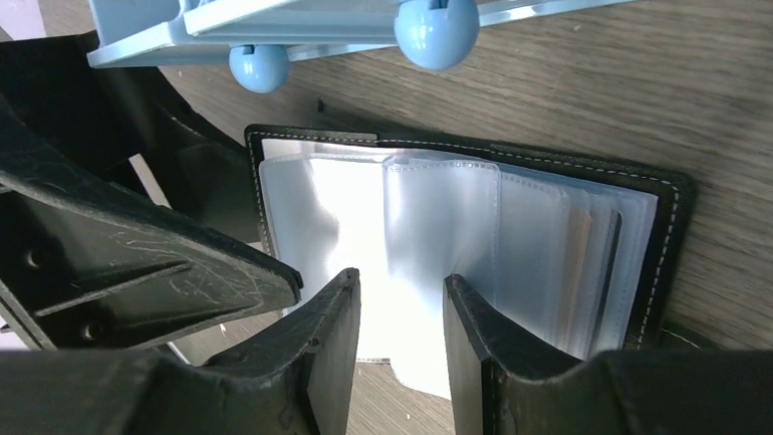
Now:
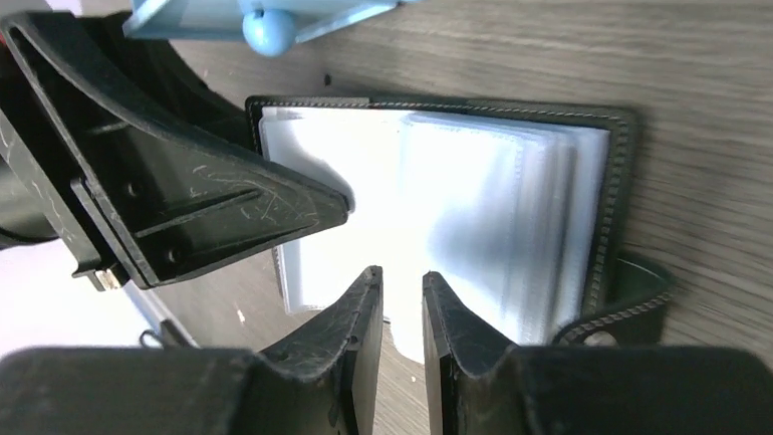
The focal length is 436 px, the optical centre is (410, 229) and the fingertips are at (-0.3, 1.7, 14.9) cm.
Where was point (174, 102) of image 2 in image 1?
[142, 129]
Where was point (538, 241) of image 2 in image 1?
[562, 308]
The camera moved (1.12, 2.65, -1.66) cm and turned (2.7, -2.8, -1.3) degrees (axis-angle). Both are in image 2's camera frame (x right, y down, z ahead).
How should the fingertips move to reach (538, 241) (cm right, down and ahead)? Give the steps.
Same point in image 1: (562, 308)
Lens distortion: small
With the camera's turn undone = (562, 308) rotated by (-2.7, 2.8, 1.3) degrees = (586, 335)
Parallax in y = 335 - 241 = 94 px
Pixels from centre = 335 - 229 = 106 px
Depth = (focal length · move down - pixels from centre · move ahead) / parallax = (436 · 2.65 - 106 · (-1.66)) / 94 = (1155.4 - (-175.96)) / 94 = 1331.36 / 94 = 14.2 cm
Right of the camera = (x - centre x) · depth / focal length = (538 - 410) · 14.2 / 436 = 4.2 cm
Down from the camera = (y - centre y) · depth / focal length = (241 - 229) · 14.2 / 436 = 0.4 cm
Offset = (right, down, depth) - fingertips = (4.2, 0.4, 14.2) - (-0.3, 1.7, 14.9) = (4.5, -1.3, -0.7) cm
Between the fingers? maybe
